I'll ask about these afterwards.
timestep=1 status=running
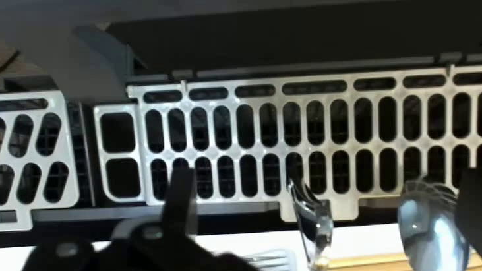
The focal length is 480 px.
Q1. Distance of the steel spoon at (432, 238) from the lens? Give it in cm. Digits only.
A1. 21

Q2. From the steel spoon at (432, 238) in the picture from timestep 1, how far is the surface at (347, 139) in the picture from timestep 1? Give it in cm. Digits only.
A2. 7

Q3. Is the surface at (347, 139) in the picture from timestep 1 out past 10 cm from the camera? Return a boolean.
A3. True

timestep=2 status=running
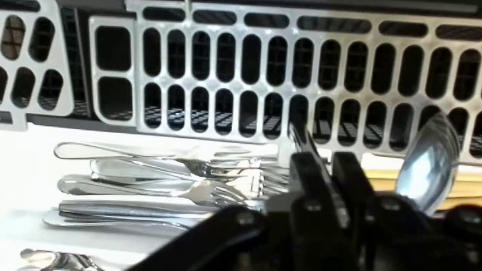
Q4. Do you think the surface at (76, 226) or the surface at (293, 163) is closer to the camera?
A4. surface at (293, 163)

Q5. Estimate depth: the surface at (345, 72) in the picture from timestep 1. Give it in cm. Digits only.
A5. 25

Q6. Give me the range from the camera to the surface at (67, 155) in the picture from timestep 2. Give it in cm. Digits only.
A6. 40

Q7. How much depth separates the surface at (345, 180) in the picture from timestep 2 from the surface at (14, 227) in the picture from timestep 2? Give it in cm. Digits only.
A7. 25

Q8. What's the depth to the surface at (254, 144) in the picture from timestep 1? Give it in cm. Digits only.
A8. 26

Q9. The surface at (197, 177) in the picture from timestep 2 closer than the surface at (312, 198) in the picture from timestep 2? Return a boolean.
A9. False

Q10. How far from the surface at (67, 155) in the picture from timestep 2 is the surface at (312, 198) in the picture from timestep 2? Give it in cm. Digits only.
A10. 31

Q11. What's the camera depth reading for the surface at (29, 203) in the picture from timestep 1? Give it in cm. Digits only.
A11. 27

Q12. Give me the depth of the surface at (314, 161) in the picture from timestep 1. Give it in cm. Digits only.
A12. 26

